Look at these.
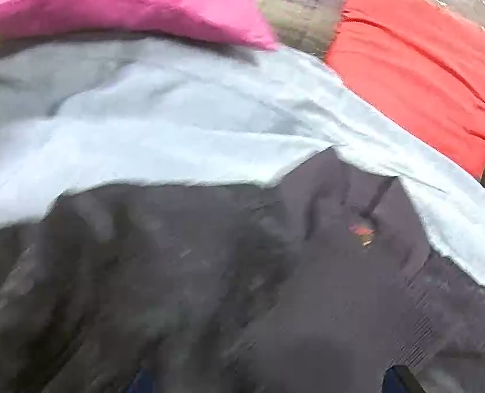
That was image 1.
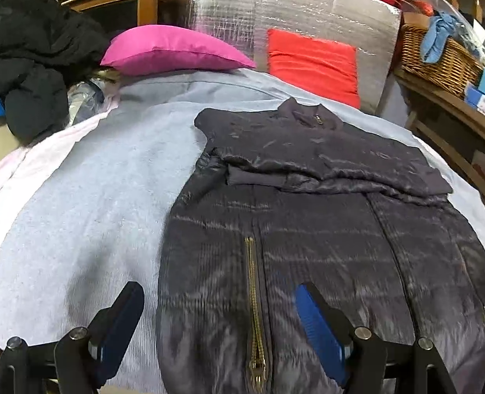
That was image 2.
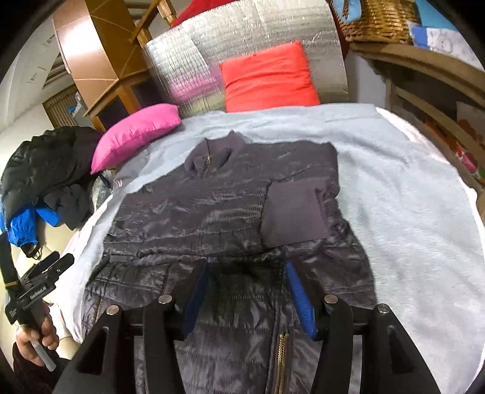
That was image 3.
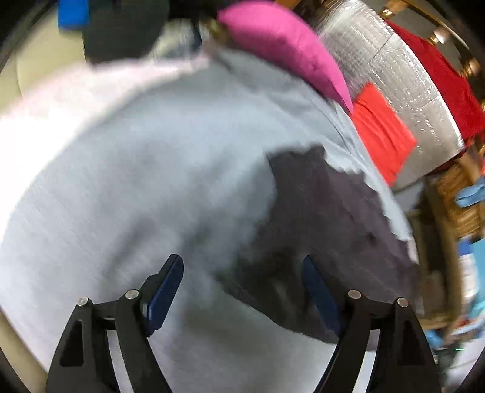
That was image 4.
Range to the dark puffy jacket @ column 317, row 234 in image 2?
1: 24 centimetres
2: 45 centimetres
1
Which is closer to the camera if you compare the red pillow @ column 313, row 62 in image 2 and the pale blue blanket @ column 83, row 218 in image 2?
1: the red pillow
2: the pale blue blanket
2
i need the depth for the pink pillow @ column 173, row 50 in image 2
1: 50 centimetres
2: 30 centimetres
1
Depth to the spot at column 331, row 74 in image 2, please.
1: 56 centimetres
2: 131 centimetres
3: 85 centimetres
3
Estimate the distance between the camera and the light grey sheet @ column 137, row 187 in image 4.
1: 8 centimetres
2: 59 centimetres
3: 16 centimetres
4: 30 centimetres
3
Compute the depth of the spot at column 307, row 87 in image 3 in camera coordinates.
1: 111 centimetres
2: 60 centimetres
2
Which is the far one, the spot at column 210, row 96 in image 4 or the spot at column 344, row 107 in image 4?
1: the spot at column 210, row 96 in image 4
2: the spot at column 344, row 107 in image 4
2
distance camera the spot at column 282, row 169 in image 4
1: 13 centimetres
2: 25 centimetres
2
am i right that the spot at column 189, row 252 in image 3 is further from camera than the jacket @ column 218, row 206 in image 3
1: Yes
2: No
2
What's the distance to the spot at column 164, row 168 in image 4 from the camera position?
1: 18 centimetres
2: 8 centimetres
1
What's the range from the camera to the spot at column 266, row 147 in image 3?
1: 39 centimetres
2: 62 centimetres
1
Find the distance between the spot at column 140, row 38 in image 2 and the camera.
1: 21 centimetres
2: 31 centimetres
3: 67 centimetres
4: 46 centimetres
4
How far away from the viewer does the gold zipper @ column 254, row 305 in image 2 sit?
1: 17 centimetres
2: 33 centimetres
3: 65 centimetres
1
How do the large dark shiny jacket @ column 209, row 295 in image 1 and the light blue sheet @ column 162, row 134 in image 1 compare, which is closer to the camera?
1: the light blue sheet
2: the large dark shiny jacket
2
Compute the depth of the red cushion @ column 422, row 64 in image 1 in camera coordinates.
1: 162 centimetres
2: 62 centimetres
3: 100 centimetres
2
